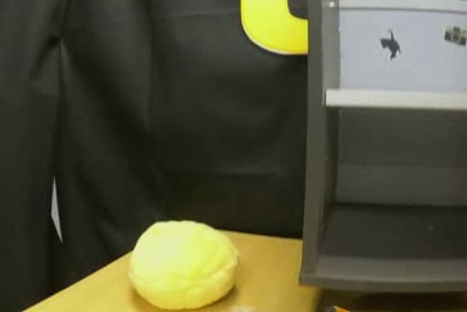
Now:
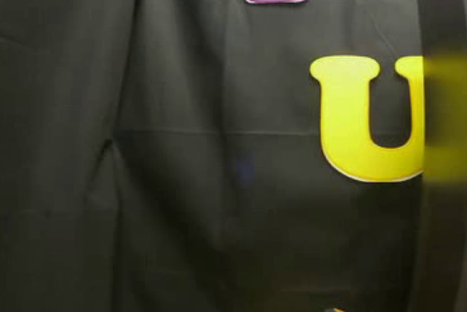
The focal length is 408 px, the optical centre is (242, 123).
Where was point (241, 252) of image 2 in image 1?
[172, 131]
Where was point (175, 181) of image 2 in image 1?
[114, 69]
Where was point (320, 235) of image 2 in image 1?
[243, 111]
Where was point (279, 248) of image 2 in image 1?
[205, 125]
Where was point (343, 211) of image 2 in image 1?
[265, 84]
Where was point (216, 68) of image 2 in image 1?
out of view
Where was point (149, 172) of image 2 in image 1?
[93, 63]
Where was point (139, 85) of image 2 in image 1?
out of view
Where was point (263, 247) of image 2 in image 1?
[191, 125]
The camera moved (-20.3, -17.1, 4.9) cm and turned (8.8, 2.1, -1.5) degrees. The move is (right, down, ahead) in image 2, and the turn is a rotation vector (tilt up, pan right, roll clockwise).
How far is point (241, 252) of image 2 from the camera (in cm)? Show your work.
Same point in image 1: (172, 131)
Lens distortion: too large to triangulate
Depth ≈ 89.4 cm
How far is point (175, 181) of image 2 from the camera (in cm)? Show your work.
Same point in image 1: (114, 69)
Lens distortion: too large to triangulate
Depth ≈ 95.7 cm
